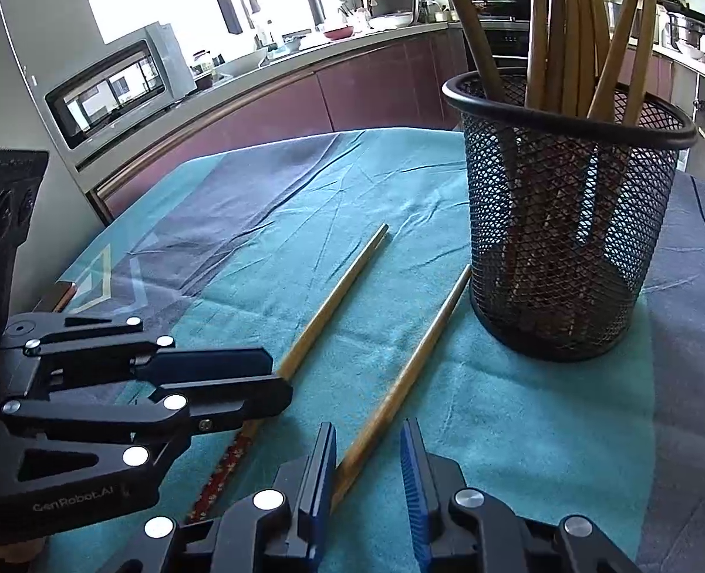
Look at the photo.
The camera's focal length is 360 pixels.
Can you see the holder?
Yes
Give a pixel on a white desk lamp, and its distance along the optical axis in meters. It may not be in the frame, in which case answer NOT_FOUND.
NOT_FOUND
